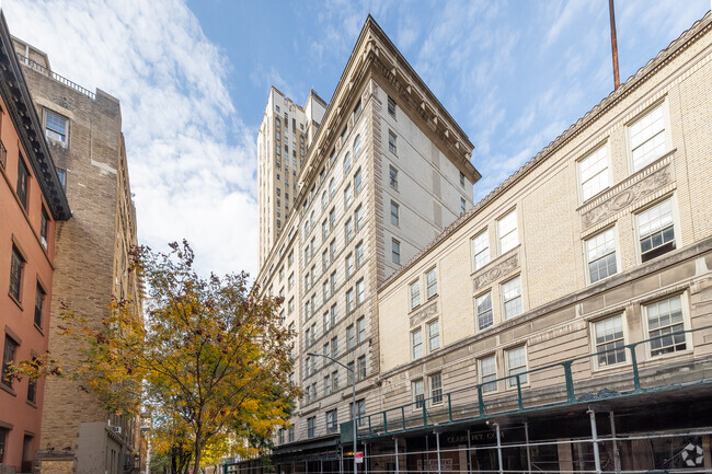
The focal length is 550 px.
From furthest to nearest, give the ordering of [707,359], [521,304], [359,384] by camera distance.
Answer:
[359,384]
[521,304]
[707,359]

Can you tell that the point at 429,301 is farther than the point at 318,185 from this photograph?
No

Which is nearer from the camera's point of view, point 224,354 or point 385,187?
point 224,354

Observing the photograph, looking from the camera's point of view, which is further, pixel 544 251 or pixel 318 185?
pixel 318 185

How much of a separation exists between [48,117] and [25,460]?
19.4 m

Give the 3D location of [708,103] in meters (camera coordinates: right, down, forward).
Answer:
(10.24, -3.89, 16.11)

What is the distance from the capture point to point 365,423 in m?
36.8

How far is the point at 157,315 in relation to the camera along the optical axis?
70.2ft

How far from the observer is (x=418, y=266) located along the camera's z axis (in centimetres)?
3228

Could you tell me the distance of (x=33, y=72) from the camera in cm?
3306

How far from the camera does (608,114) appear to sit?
64.6 feet

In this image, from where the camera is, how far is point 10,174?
21.4 meters

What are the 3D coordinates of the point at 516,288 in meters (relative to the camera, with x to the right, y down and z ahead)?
(6.78, 2.17, 23.41)

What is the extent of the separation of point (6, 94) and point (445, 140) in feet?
121

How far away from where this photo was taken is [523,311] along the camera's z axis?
22656 millimetres

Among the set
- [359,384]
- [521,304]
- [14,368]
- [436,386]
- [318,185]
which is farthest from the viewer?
[318,185]

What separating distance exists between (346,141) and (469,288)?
972 inches

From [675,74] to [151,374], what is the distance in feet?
72.3

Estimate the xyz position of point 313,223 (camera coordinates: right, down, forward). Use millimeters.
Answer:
(-4234, -1320, 55625)

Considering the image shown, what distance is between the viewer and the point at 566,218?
20.9m

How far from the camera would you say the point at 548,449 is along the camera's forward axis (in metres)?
18.7

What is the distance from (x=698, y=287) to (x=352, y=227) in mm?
30504

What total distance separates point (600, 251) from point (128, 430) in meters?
45.0
